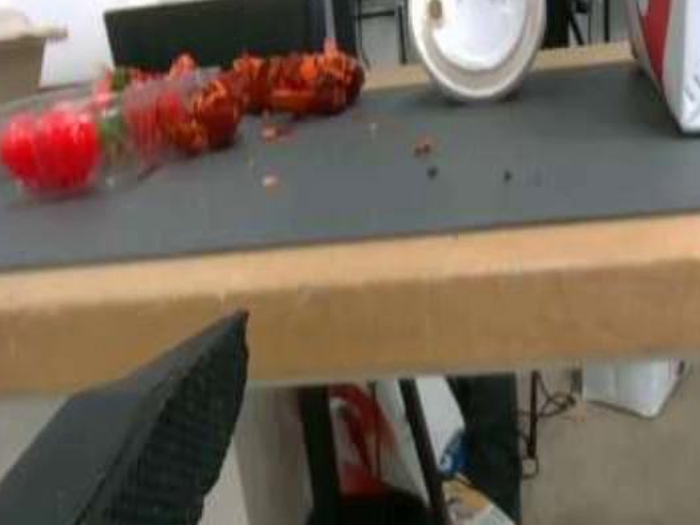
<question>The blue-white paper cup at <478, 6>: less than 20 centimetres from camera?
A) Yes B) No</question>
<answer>B</answer>
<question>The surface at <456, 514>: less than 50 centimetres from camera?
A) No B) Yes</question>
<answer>A</answer>
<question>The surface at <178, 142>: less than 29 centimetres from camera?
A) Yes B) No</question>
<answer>B</answer>
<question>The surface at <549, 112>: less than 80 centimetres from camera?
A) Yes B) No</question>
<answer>A</answer>
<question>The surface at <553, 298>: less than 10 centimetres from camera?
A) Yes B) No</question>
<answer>B</answer>
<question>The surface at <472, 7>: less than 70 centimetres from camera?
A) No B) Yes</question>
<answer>B</answer>
